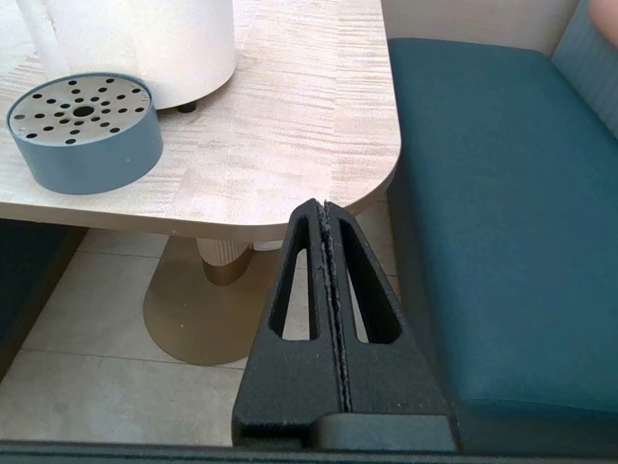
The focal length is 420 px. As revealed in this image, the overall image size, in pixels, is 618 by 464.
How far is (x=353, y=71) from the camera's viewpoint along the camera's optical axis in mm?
531

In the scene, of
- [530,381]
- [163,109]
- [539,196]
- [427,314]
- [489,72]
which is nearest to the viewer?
[163,109]

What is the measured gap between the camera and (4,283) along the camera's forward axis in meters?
0.881

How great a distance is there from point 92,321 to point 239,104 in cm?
85.0

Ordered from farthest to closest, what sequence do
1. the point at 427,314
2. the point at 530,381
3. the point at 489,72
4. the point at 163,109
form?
the point at 489,72, the point at 427,314, the point at 530,381, the point at 163,109

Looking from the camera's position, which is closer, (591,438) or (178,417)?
(591,438)

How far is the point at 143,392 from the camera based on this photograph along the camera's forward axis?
3.049 feet

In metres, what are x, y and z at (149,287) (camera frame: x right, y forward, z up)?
(-0.447, 1.128, -0.153)

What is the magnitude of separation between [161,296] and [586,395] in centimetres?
94.4

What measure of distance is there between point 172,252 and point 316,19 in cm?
80.9

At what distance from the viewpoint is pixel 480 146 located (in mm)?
959

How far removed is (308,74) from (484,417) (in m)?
0.530

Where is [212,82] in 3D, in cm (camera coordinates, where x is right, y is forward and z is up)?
(-10.5, 43.8, 16.0)

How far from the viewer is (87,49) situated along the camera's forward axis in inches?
14.26

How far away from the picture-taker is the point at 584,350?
615mm

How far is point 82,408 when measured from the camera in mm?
900

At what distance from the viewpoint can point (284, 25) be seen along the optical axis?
24.74 inches

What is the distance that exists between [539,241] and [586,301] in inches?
5.07

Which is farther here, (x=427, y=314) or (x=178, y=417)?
(x=178, y=417)

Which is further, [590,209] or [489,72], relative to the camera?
[489,72]

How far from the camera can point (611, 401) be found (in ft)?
1.885

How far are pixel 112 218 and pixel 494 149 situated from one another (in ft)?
2.828

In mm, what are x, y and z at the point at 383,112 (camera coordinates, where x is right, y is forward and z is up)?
(82, 464, 132)
